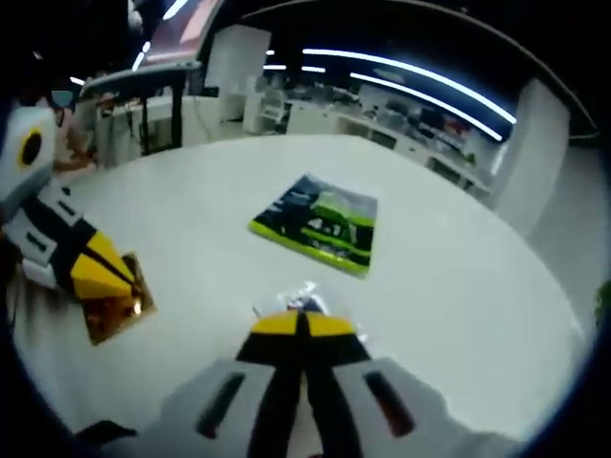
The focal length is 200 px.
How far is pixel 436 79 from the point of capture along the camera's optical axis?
9.262ft

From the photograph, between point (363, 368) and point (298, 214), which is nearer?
point (363, 368)

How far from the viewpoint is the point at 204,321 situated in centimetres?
10.8

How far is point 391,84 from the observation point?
3397 millimetres

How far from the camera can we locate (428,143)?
12.071 ft

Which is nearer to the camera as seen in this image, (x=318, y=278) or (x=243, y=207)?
(x=318, y=278)

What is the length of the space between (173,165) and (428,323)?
398 millimetres

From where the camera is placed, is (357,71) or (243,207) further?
(357,71)

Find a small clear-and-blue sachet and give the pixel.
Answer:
(304, 298)

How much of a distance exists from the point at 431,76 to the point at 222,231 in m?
5.21

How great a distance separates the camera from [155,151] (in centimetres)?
132.0

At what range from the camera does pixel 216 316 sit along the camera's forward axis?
0.11 meters

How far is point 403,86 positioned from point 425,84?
0.56 metres

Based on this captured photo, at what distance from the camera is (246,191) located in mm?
245

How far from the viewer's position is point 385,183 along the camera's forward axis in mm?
384

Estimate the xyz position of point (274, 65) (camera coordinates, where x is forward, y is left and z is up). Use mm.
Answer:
(3467, 684, 3706)

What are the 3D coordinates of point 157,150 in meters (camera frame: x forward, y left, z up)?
(1.320, 1.298, 0.672)

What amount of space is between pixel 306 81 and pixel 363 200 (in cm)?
475.1
